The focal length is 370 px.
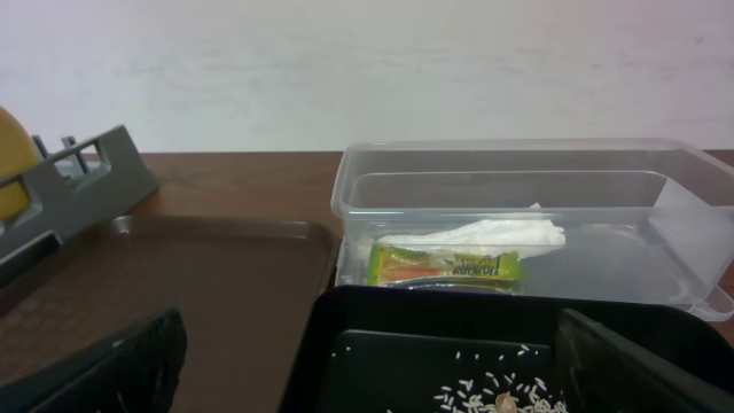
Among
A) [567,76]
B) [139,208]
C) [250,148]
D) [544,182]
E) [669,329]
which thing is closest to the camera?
[669,329]

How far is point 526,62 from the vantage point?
1.740 feet

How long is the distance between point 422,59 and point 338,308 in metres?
0.396

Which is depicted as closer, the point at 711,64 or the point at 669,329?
the point at 669,329

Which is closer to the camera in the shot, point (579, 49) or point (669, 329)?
point (669, 329)

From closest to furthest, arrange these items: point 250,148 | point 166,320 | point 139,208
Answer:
point 166,320
point 139,208
point 250,148

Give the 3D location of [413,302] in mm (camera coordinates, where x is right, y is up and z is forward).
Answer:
(38, -75, 285)

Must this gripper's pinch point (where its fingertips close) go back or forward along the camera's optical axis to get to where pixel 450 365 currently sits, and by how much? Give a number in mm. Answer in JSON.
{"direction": "forward", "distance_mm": 176}

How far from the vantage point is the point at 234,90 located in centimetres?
58.3

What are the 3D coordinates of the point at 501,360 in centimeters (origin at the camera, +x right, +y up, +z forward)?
(10.2, -11.5, 27.3)

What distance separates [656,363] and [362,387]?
22.2 centimetres

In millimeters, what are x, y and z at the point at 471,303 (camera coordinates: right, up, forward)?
(81, -74, 279)

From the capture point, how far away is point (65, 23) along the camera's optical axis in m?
0.553

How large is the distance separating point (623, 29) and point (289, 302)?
0.556 m

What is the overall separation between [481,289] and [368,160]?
16.0 cm

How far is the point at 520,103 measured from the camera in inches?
22.05

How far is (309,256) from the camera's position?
387 millimetres

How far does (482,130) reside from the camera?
0.585 meters

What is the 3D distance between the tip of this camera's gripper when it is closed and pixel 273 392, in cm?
20.0

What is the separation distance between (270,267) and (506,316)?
22.3 cm

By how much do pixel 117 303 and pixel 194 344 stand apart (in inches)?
4.00

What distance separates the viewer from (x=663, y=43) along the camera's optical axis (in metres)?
0.505

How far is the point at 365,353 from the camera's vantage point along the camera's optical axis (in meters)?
0.283

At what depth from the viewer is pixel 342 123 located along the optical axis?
0.597 metres

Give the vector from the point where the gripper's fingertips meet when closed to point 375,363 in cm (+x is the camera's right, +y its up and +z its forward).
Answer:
(0.9, -8.3, 18.1)

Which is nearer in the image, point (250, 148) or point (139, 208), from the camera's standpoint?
point (139, 208)

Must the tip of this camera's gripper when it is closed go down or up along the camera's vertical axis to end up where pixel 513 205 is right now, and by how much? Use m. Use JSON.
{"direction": "up", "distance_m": 0.034}
